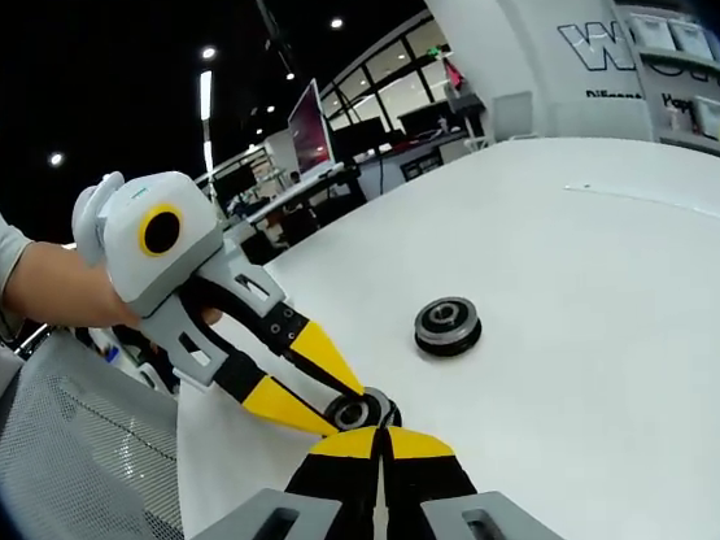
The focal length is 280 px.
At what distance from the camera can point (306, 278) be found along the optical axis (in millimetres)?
388

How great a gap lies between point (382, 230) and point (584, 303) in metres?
0.33

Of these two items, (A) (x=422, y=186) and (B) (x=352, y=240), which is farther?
(A) (x=422, y=186)

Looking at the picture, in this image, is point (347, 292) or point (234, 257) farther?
point (347, 292)

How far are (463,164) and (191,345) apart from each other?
78.0 cm

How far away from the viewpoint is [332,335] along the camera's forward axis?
0.24 metres

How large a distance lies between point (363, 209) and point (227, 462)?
57.1 cm

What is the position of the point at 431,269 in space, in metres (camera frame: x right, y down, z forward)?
(0.071, -0.001, 0.267)

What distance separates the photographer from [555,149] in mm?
555

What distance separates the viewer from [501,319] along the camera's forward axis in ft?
0.55

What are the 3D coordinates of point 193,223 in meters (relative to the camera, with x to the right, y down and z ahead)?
(-0.093, -0.027, 0.133)

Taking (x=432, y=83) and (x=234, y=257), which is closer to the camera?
(x=234, y=257)

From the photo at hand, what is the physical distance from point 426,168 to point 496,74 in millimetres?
1083

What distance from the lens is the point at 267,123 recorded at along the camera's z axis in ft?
15.03

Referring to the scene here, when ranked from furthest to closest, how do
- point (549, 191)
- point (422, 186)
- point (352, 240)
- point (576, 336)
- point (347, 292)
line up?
point (422, 186) > point (352, 240) > point (549, 191) > point (347, 292) > point (576, 336)

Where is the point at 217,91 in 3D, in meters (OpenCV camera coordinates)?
(-1.937, -2.404, 2.739)

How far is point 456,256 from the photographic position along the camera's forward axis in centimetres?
26.9

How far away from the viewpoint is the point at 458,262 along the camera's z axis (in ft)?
0.84

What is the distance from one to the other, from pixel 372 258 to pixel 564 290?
0.23m

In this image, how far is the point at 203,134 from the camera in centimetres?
352.9

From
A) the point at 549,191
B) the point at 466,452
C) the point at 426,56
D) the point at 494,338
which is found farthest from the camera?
the point at 426,56

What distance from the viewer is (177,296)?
141mm

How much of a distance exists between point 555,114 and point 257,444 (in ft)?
4.47
